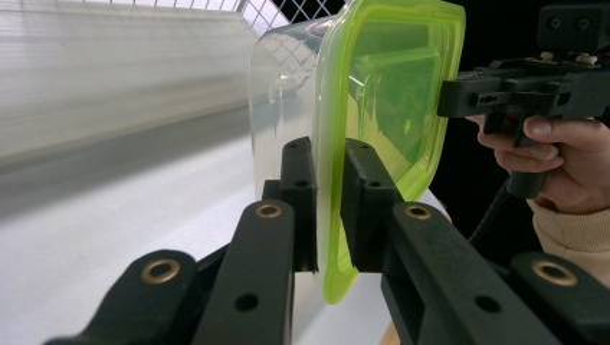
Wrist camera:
Point (442, 311) lies at roughly 5 cm from the camera.
Of point (180, 230) and point (404, 268), nearest the camera position is point (404, 268).
A straight line from point (442, 35) to point (69, 312) would be 29 cm long.
Point (69, 312) appears at a camera distance of 19 cm.
Point (557, 189) lies at roughly 27 cm from the camera.
The estimated depth of point (321, 91) from the camera is 10 cm.
From the lens, point (442, 35) is about 19 cm away.
